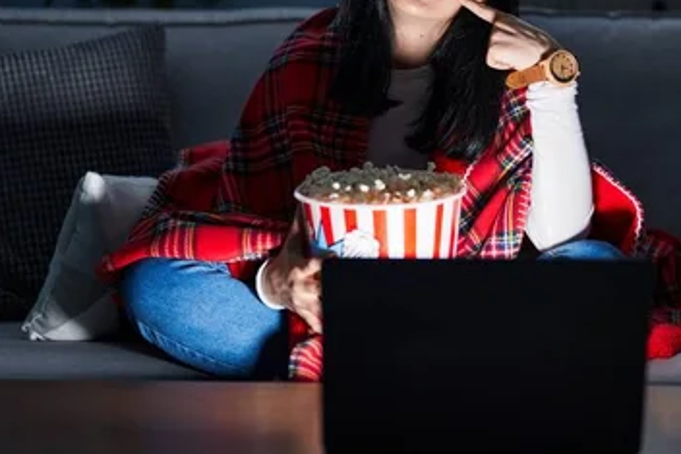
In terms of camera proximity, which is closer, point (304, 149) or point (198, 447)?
point (198, 447)

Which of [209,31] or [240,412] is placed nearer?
[240,412]

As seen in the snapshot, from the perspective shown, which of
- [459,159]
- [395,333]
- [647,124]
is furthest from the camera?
[647,124]

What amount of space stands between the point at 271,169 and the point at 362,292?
726 mm

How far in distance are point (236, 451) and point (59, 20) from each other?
50.8 inches

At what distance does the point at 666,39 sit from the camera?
7.70 ft

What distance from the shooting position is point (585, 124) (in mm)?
2275

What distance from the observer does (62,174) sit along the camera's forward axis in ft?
7.14

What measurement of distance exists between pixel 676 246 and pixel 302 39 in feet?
1.99

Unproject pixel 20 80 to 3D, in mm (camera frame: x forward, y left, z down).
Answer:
(2213, 449, -206)

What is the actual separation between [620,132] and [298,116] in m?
0.58

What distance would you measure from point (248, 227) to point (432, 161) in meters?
0.24

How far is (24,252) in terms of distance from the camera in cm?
215

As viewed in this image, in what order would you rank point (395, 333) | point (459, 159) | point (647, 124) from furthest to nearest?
point (647, 124) > point (459, 159) > point (395, 333)

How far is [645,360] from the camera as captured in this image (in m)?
1.23

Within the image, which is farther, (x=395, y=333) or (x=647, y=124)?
(x=647, y=124)

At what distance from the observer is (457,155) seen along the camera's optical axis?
187 centimetres

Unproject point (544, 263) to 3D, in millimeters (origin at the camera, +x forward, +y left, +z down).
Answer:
(1213, -158, 28)

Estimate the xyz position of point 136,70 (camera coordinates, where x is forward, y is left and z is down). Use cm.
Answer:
(227, 29, -23)

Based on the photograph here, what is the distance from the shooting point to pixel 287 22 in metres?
2.44

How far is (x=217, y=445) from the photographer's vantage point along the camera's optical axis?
4.37ft

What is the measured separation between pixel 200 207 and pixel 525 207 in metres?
0.43

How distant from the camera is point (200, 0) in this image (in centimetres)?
438
